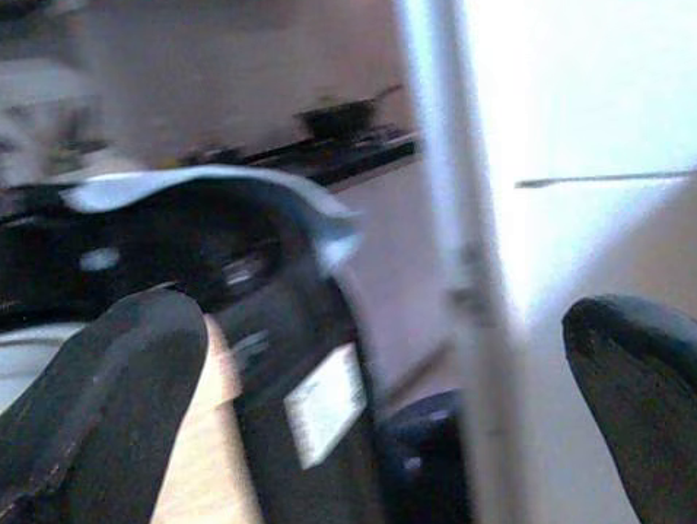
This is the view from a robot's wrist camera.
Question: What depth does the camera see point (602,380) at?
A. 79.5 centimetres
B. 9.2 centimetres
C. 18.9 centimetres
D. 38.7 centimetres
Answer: B.

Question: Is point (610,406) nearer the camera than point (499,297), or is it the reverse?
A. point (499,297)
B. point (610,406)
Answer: B.

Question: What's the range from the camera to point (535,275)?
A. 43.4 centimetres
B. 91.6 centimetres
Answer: A.

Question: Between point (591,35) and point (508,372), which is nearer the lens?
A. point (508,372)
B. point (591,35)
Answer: B.

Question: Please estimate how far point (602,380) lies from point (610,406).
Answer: 0.4 centimetres

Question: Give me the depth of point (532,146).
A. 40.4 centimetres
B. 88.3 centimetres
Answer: A.

